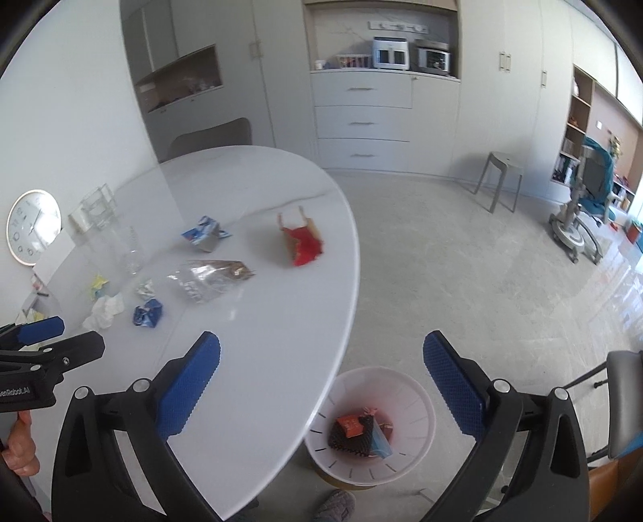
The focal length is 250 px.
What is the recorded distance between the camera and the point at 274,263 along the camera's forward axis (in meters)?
0.379

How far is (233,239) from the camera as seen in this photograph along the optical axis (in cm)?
43.1

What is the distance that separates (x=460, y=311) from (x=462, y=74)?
1725 mm

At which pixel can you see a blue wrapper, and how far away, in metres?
[147,313], 0.297 metres

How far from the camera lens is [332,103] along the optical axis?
5.503 ft

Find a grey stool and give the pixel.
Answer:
[498, 185]

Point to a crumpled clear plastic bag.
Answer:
[210, 279]

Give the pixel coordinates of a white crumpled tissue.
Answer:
(105, 311)

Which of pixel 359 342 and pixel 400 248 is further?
pixel 400 248

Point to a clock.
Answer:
(32,226)

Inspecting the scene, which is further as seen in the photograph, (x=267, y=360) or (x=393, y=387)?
(x=393, y=387)

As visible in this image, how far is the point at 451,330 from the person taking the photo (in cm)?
102.4

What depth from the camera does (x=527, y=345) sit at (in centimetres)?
88.1

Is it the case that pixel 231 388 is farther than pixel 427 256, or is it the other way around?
pixel 427 256

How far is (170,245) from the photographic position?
444 mm

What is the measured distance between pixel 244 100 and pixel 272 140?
1.550 ft

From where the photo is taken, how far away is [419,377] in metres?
0.896

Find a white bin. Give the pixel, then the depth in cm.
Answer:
(418, 397), 42.4 cm

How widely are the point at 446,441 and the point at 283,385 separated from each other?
0.880 meters

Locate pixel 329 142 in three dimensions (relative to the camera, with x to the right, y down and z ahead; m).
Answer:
(0.076, -1.055, 1.947)

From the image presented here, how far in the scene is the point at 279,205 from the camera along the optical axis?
0.490 meters

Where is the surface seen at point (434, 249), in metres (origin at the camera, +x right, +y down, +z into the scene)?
(0.690, -0.097, 1.393)

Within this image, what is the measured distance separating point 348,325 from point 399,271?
1.080m
